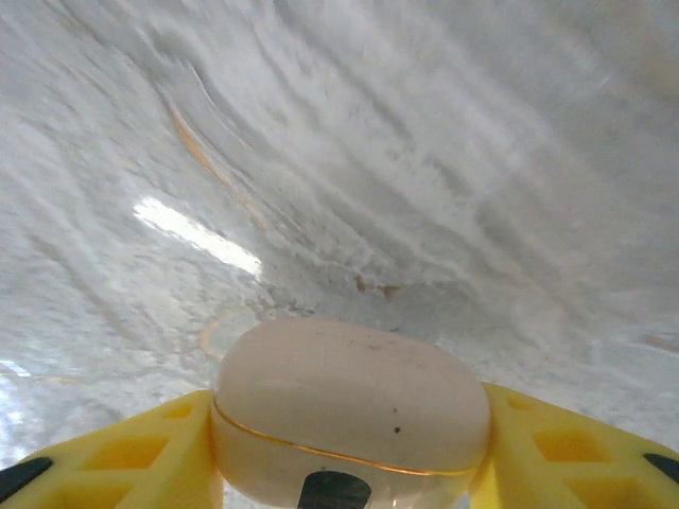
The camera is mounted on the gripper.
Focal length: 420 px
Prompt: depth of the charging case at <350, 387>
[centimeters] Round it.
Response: 7

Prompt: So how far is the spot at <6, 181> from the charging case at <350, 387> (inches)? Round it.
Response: 5

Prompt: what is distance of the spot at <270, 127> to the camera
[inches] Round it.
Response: 4

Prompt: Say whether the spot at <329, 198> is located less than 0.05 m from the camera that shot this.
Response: No

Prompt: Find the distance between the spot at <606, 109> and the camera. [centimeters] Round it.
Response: 9

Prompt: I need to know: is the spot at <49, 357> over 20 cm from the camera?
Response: No

